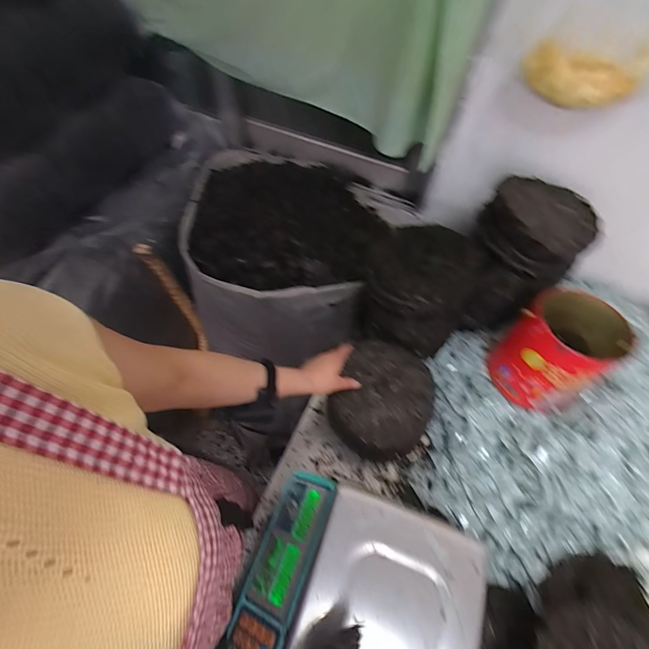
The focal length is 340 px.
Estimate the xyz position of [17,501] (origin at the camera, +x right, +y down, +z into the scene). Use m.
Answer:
(-0.153, 0.088, 0.170)

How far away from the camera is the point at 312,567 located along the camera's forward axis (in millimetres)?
470

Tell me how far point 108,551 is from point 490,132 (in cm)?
88.2

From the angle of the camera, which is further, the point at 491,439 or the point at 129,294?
the point at 129,294

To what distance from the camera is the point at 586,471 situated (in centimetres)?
60.4

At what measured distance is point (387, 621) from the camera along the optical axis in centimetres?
44.7

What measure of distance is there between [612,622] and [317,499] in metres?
0.467

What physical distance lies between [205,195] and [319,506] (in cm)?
72.1

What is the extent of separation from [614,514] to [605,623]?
0.577 ft

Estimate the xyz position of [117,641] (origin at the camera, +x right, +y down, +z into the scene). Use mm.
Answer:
(-116, 178, 191)

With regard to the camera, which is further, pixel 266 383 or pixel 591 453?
pixel 591 453

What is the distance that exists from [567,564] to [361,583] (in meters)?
0.380

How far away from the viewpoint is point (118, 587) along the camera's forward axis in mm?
199

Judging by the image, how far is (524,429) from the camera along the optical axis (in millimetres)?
647

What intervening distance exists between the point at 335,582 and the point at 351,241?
659 mm

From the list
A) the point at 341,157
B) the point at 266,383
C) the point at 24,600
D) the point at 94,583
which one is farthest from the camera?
the point at 341,157

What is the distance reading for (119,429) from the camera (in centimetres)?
22.2

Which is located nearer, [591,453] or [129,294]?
[591,453]

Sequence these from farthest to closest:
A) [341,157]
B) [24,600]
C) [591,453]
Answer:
[341,157]
[591,453]
[24,600]

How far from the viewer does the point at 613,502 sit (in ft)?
1.960

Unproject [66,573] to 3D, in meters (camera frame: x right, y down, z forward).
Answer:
(-0.137, 0.133, 0.181)

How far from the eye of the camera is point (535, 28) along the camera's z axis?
578 mm

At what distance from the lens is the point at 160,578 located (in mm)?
215
